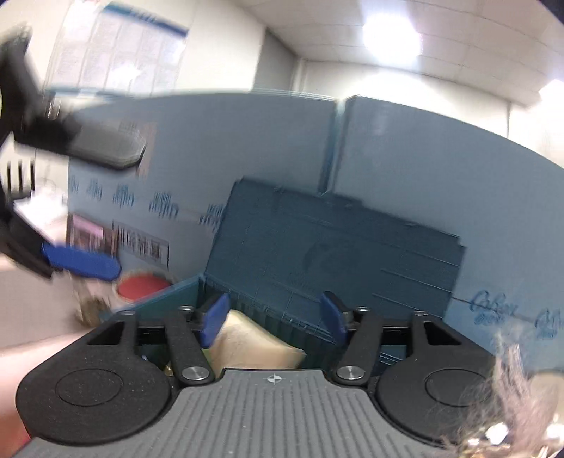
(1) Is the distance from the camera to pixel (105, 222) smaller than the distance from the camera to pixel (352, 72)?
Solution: yep
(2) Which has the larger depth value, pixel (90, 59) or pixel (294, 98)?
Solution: pixel (90, 59)
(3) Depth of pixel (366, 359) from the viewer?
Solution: around 0.063m
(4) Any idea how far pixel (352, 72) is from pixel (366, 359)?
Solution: around 4.347m
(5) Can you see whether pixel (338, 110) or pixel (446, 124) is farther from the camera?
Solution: pixel (338, 110)
